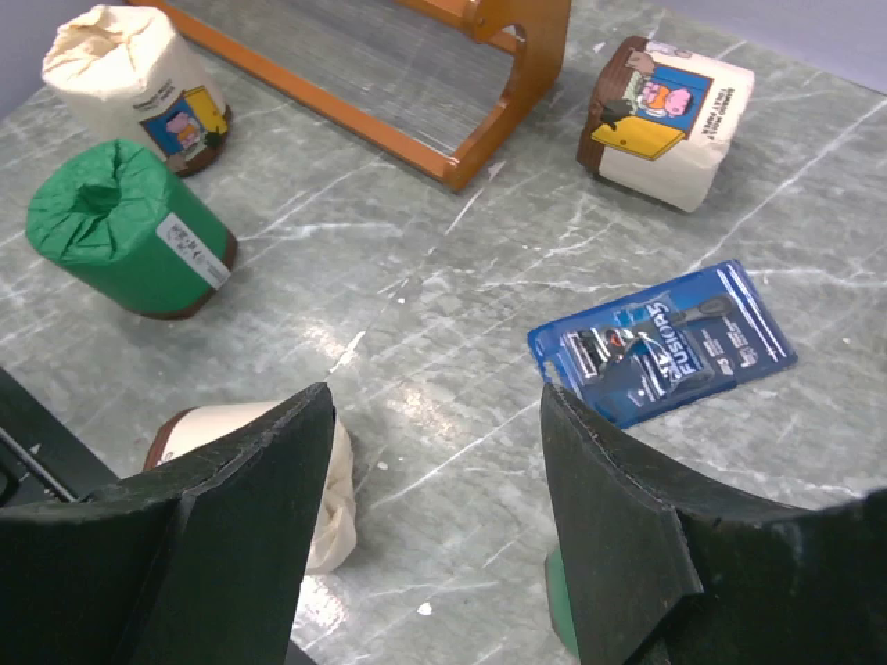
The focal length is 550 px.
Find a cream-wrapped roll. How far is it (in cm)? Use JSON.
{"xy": [118, 63], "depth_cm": 45.7}
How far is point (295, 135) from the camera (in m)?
0.562
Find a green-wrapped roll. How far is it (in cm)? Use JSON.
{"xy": [112, 218], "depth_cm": 40.0}
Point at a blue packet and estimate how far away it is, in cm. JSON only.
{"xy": [642, 353], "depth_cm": 43.1}
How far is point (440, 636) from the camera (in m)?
0.378
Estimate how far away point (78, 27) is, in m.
0.465
